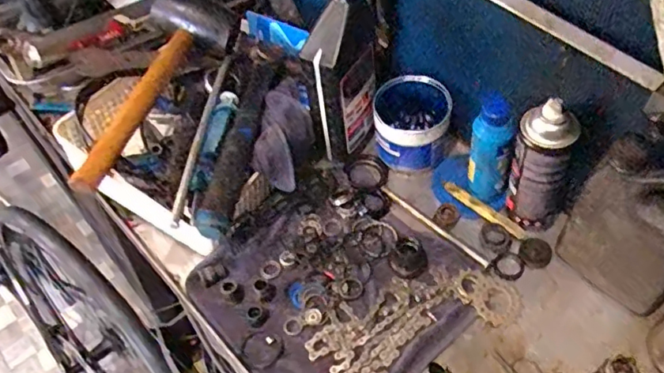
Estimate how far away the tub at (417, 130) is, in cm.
75.6
